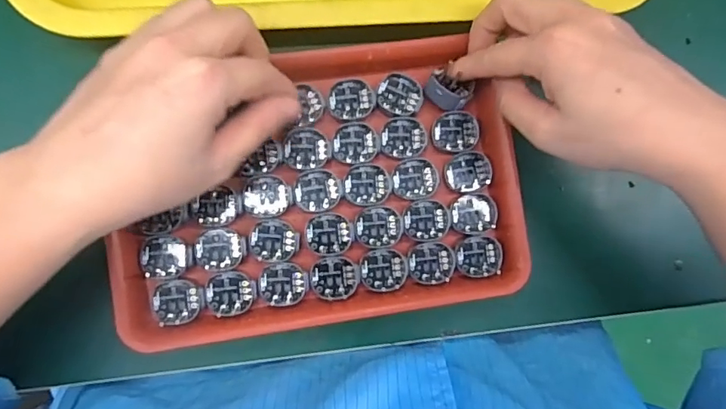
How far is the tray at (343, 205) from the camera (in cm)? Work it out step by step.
Edge pixels: (106, 242), (519, 176)
Physical span ≈ 24.4 cm
Span in pixels = sqrt((519 - 106)^2 + (242 - 176)^2) = 418 px
Focal length ≈ 510 px
Distance from the camera = focal length * physical span / span in pixels = 510 * 24.4 / 418 = 29.8 cm
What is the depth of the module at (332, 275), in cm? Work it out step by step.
Edge pixels: (310, 278), (359, 278)
Physical span ≈ 2.9 cm
Span in pixels = 359 - 310 = 49 px
Distance from the camera = focal length * physical span / span in pixels = 510 * 2.9 / 49 = 30.2 cm
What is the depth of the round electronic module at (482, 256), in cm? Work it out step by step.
Edge pixels: (455, 256), (503, 256)
Physical span ≈ 2.9 cm
Span in pixels = 503 - 455 = 48 px
Distance from the camera = focal length * physical span / span in pixels = 510 * 2.9 / 48 = 30.8 cm
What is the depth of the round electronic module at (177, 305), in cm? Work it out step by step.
Edge pixels: (151, 303), (203, 303)
Physical span ≈ 3.0 cm
Span in pixels = 203 - 151 = 52 px
Distance from the camera = focal length * physical span / span in pixels = 510 * 3.0 / 52 = 29.4 cm
